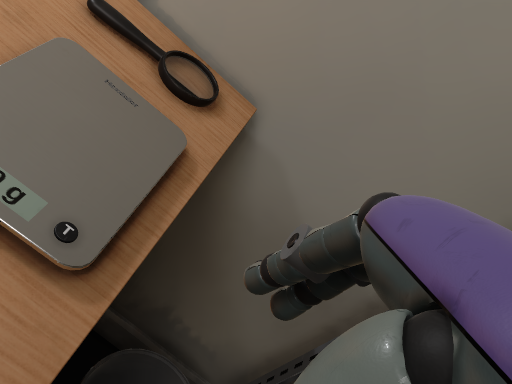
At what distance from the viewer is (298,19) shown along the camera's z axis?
615 mm

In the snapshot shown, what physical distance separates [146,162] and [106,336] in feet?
2.67

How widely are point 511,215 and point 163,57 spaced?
20.51 inches

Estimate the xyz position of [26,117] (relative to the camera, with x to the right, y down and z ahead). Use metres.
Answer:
(-0.194, -0.063, 0.402)

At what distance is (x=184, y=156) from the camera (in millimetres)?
525

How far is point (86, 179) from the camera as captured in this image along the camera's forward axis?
15.90 inches

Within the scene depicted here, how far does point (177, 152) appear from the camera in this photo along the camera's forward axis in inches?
19.46

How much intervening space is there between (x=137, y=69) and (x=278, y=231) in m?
0.38

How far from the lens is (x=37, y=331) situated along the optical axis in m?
0.33

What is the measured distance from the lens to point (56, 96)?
17.14 inches

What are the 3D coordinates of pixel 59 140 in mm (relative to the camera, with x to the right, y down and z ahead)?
(-169, -44, 409)

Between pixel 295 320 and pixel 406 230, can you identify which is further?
pixel 295 320

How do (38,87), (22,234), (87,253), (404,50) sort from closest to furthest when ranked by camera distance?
(22,234) → (87,253) → (38,87) → (404,50)

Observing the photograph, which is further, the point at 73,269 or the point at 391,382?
the point at 73,269

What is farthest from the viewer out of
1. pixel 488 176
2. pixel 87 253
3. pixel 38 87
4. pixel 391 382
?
pixel 488 176

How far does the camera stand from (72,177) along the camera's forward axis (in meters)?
0.40

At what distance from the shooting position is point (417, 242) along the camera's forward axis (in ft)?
0.32

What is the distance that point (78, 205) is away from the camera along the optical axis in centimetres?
38.5

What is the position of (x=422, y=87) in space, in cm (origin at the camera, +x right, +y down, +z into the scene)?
(21.5, -13.5, 61.4)

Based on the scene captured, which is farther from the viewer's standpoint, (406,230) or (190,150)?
(190,150)

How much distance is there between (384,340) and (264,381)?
82.7 cm

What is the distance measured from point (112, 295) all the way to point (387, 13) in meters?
0.45

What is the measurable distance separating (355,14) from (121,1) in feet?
0.99
